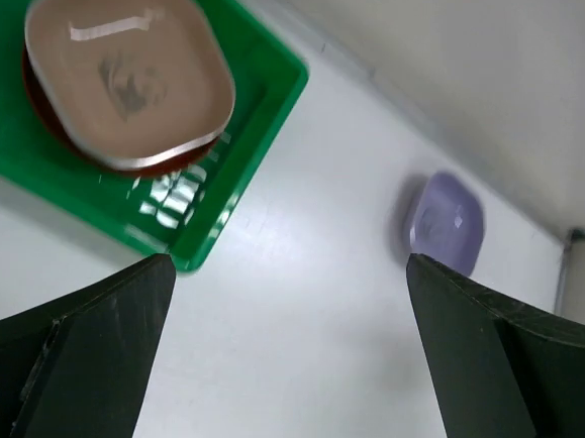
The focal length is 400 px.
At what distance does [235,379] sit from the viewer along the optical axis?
1.353 ft

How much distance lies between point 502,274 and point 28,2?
2.363 ft

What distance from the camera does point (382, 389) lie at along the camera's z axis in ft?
1.68

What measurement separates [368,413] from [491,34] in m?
0.47

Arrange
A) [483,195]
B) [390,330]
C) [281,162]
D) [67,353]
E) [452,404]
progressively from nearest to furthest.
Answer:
[67,353] < [452,404] < [281,162] < [390,330] < [483,195]

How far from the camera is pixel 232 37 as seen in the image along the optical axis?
406mm

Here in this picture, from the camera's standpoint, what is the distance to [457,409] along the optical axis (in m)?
0.10

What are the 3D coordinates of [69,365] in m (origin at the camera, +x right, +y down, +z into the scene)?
(-0.048, 0.032, 0.086)

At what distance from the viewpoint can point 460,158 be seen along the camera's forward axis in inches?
24.26

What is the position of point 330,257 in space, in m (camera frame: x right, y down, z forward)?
(0.047, 0.047, 0.480)

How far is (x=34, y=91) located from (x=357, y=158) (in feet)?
1.14

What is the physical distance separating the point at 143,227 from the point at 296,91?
0.20 metres

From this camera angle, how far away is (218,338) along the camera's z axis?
0.41 meters

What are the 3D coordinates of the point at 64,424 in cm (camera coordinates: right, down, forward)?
(-4.8, 4.3, 8.4)

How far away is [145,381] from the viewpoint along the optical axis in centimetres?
12.7

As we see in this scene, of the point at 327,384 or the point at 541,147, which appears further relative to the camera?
the point at 541,147

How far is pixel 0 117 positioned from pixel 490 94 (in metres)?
0.53

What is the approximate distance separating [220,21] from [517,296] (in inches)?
25.30

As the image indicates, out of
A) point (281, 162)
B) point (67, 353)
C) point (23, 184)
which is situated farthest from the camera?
point (281, 162)

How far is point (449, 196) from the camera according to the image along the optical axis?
0.58 metres

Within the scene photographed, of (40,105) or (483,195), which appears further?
(483,195)

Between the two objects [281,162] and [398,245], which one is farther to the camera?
[398,245]

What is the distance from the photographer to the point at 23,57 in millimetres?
309
